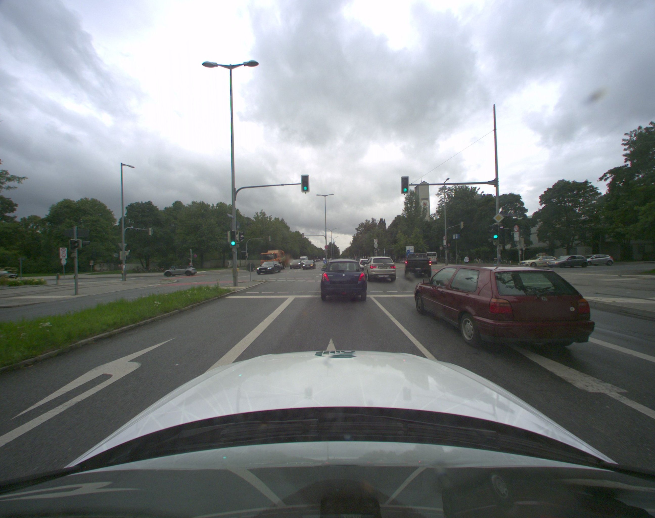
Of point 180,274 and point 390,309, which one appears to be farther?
point 180,274

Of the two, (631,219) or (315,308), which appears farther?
(631,219)

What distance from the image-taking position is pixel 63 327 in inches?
178

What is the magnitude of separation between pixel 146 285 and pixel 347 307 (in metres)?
18.5

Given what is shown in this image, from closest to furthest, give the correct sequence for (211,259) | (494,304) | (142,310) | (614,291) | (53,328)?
(494,304) → (53,328) → (142,310) → (614,291) → (211,259)

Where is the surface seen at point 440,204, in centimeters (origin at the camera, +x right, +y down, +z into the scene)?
(3473, -1673, 7859)

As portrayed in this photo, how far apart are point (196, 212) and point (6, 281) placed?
104ft

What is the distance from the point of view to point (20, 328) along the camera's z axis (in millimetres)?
4342

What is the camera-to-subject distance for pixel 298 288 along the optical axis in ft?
41.3

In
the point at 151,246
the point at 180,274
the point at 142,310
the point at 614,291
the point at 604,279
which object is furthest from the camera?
the point at 151,246

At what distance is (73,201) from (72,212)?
810 centimetres

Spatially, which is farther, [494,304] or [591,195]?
[591,195]

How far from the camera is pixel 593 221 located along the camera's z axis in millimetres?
35249

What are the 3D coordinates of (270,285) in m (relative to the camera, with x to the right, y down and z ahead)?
(-3.57, 1.61, 14.08)

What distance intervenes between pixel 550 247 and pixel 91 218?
93082mm

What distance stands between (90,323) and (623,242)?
61131 millimetres

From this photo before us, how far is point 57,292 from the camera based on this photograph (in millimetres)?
15210

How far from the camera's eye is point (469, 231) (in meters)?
48.1

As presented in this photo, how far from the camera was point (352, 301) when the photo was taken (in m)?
8.50

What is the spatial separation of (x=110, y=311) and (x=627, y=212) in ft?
98.3

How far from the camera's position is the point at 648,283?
10988 mm

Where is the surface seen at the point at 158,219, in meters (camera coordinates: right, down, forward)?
(-33.32, -7.11, 47.10)

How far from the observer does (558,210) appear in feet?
139
